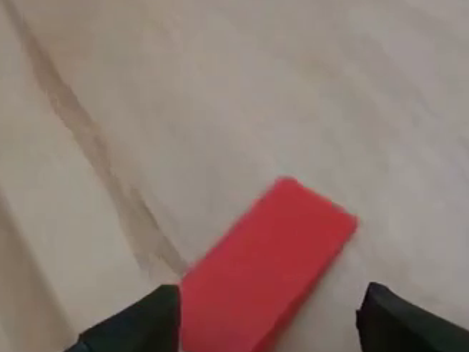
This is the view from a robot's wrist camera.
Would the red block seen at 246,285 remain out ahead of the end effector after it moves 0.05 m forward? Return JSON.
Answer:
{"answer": false}
